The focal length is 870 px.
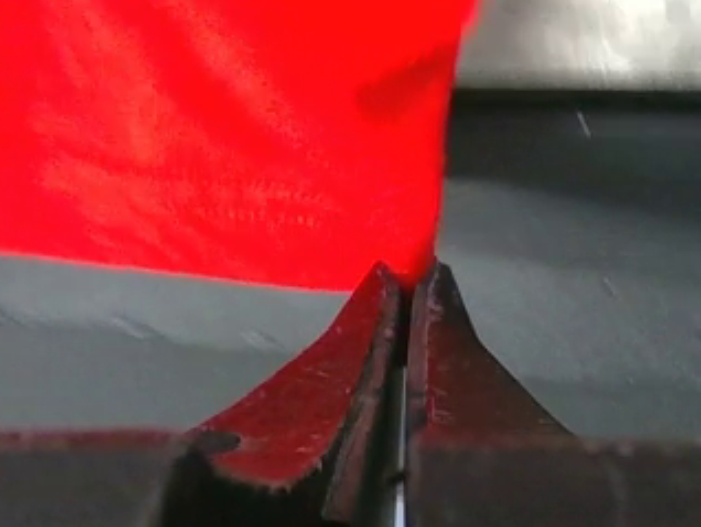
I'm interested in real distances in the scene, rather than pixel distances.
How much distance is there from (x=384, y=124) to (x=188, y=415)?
121 millimetres

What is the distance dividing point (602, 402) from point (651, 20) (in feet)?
0.30

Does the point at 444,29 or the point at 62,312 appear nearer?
the point at 444,29

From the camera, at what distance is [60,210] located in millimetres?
193

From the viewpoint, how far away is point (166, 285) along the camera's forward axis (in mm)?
214

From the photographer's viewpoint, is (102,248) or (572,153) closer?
(572,153)

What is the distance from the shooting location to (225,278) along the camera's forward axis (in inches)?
7.38

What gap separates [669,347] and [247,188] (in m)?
0.09

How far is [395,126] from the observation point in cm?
15.5

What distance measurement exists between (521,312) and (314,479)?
128 millimetres

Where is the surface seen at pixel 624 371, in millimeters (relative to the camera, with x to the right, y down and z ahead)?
(60, 23, 186)

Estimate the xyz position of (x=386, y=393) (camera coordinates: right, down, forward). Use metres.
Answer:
(0.004, 0.014, 0.097)

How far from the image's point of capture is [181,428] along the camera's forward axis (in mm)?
249

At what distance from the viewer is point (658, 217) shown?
0.16 metres

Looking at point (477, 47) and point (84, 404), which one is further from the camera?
point (84, 404)

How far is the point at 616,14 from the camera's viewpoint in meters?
0.14

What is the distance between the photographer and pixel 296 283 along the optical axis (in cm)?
18.1

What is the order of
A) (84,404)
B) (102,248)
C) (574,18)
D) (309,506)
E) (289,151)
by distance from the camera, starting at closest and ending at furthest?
(309,506)
(574,18)
(289,151)
(102,248)
(84,404)

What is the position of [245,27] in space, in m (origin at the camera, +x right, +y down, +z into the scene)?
(-0.019, -0.042, 0.154)

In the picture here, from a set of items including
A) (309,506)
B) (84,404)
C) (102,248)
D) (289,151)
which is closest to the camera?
(309,506)

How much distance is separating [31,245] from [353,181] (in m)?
0.08

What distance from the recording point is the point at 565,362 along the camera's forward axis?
0.623 ft
